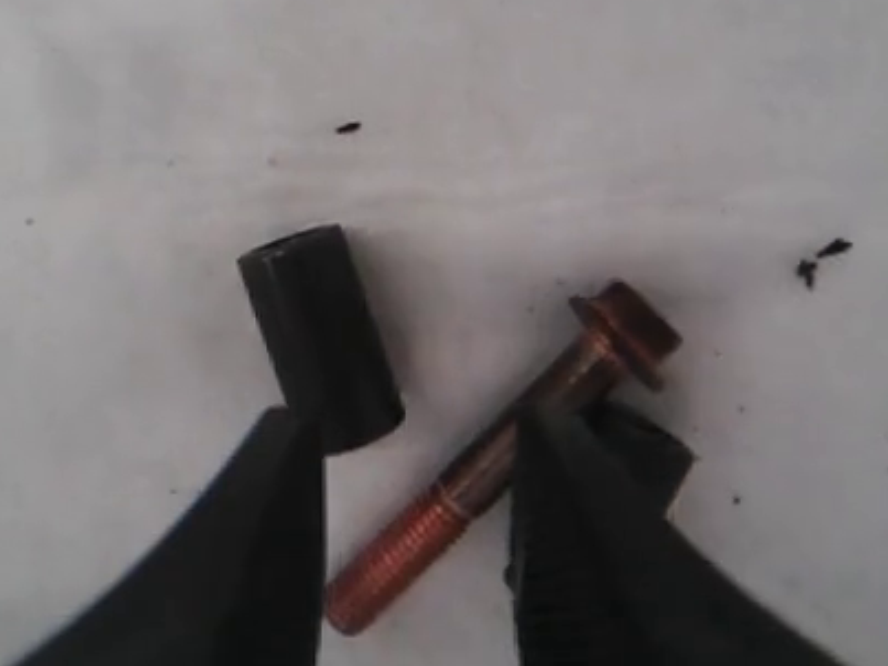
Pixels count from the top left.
**Can the hand, opened 0.038 m, get around the loose black sleeve? Reply YES or NO.**
YES

**Could you tell me how long the loose black sleeve is in the real world? I need it in metres.**
About 0.033 m

**Next, the distance between the loose black sleeve at x=320, y=334 and the copper bolt at x=494, y=457. I need it in metres.**
About 0.035 m

**How far into the scene is the copper bolt, counting from the camera? I need it in metres.**
About 0.171 m

